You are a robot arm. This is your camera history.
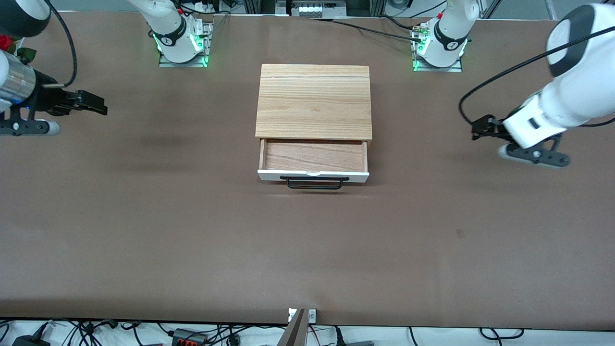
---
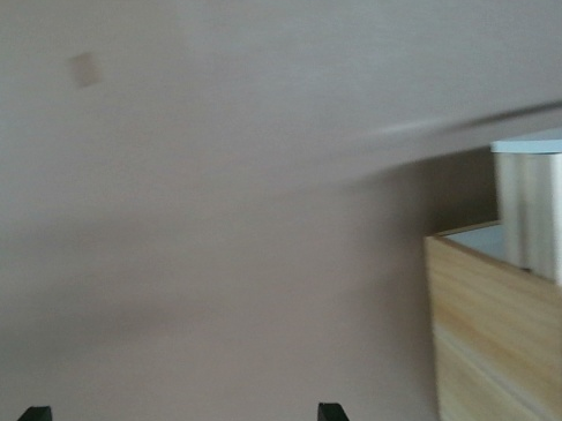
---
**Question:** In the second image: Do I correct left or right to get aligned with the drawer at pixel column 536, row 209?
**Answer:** Right

